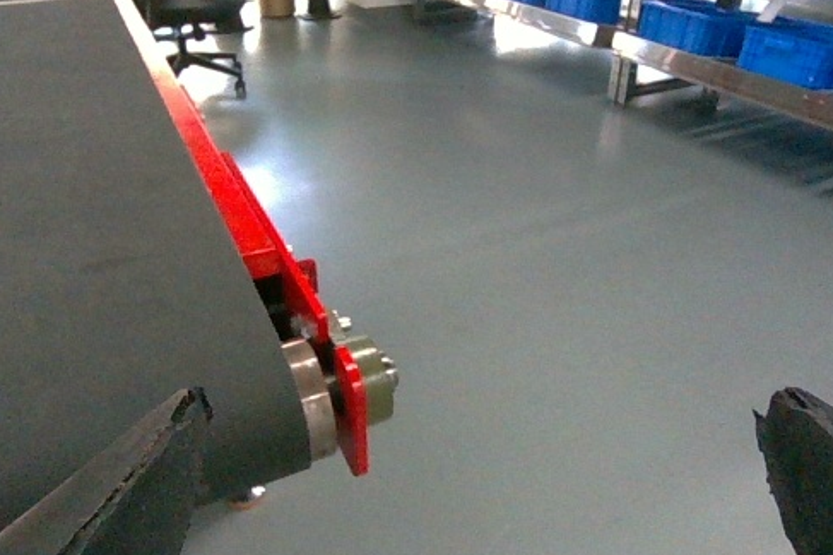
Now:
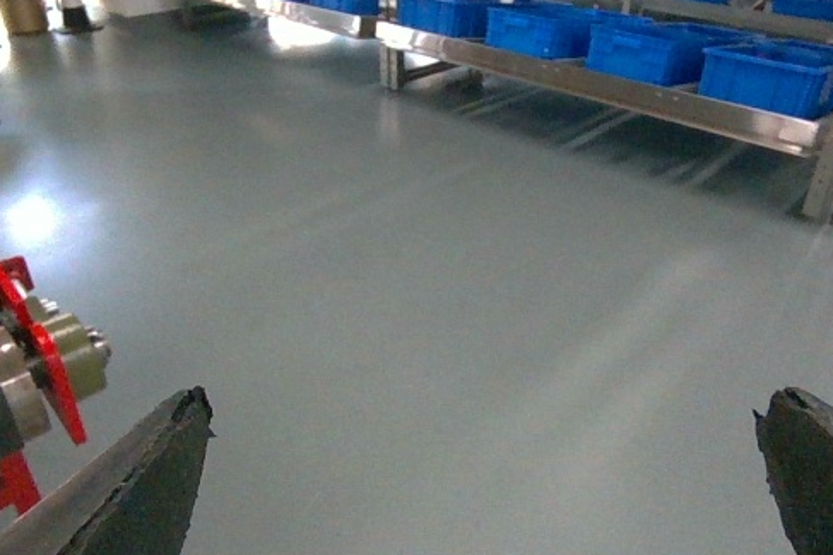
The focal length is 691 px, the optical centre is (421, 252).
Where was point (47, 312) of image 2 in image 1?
[341, 328]
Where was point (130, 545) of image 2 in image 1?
on the gripper
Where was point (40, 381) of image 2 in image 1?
[334, 401]
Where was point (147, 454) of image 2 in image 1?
on the gripper
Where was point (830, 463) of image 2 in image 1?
on the gripper
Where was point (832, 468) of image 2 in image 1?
on the gripper
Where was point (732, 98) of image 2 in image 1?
out of view
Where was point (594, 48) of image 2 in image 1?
out of view
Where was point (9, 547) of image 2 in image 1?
on the gripper
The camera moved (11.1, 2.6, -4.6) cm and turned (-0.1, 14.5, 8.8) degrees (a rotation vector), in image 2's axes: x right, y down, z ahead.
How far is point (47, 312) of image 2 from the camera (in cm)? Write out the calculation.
Match in image 1: (341, 328)
Lens distortion: small
With the camera's turn undone = (341, 328) rotated by (0.1, -14.5, -8.8) degrees = (169, 358)
Parallax in x = 169 - 47 = 122 px
Pixels from centre = 169 - 421 = -252 px
Depth = (focal length * move right - pixels from centre * move ahead) / parallax = (691 * 11.1 - (-252) * (-4.6)) / 122 = (7670.1 - 1159.2) / 122 = 6510.9 / 122 = 53.4 cm
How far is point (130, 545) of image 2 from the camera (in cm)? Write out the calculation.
Match in image 1: it moves with the camera, so can't triangulate
Depth by eye ~ 7.7 cm
